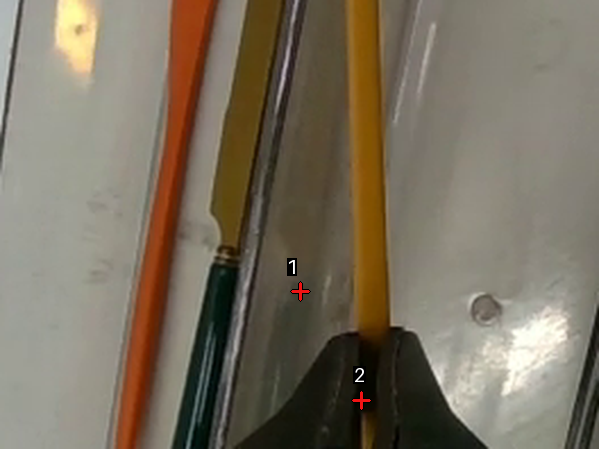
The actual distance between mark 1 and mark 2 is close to 14.6 cm.
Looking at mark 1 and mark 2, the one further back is mark 1.
